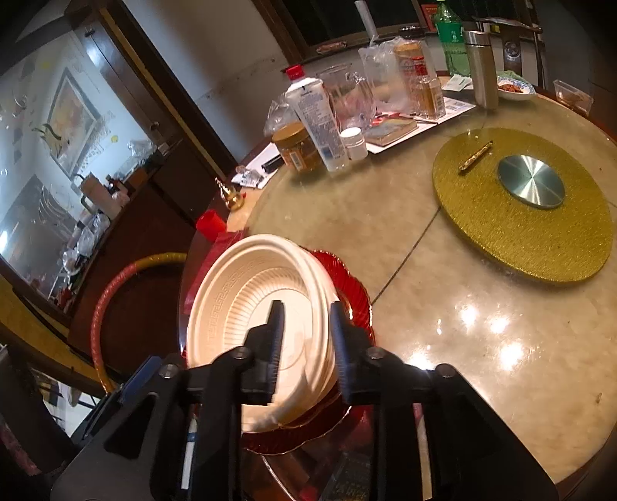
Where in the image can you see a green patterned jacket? I can't find the green patterned jacket in this picture.
Report the depth value at point (377, 167). No need to be exact. Reply in plain English. Its depth is about 388 mm.
Is there a bowl in this image? yes
How far from point (334, 272) is point (453, 161)? No need to be exact. Reply in plain English. About 273 mm apart.
